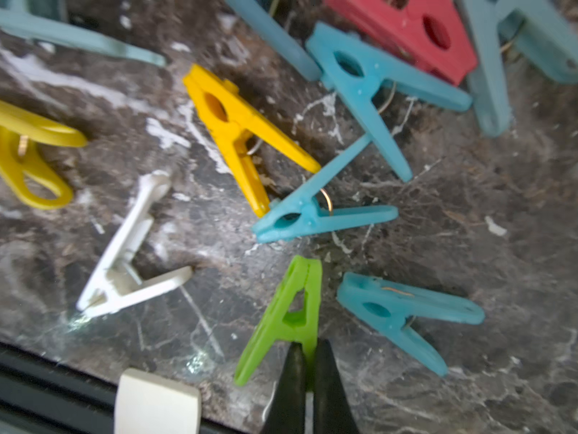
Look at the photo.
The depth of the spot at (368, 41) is 3.3 inches.
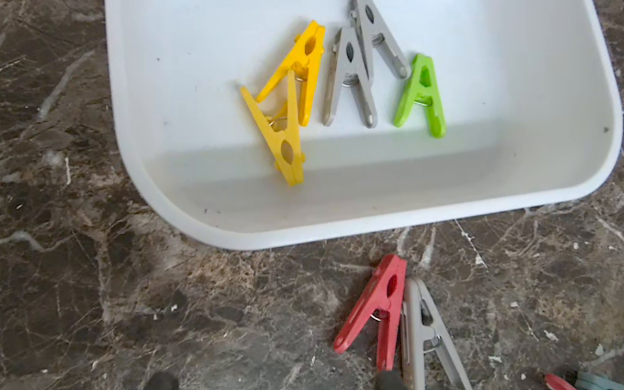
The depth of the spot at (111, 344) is 7.8 inches.
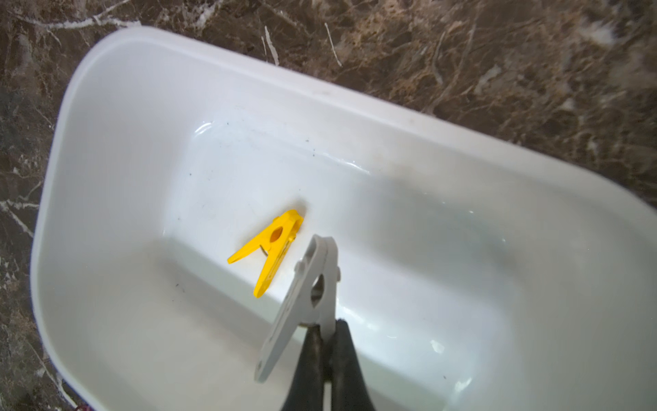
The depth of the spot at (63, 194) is 4.6 inches.
